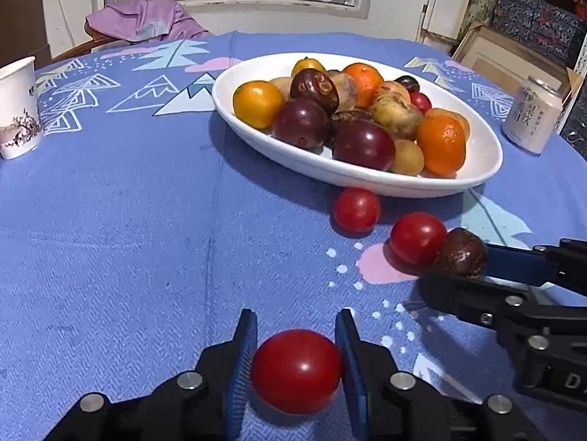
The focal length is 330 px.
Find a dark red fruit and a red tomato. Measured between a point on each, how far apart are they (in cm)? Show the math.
Dark red fruit: at (362, 142), depth ≈ 18.9 cm
Red tomato: at (295, 372), depth ≈ 9.4 cm
Gap in the image plane ≈ 10.8 cm
Depth gap = 18.9 − 9.4 = 9.5 cm
Distance = √(gap in the image plane² + depth gap²) = √(10.8² + 9.5²) = 14.4 cm
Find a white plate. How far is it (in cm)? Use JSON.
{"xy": [406, 183], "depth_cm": 17.4}
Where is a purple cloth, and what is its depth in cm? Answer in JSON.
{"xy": [147, 18], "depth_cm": 78.3}
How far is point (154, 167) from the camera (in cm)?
22.0
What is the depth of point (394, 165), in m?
0.21
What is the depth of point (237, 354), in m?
0.09
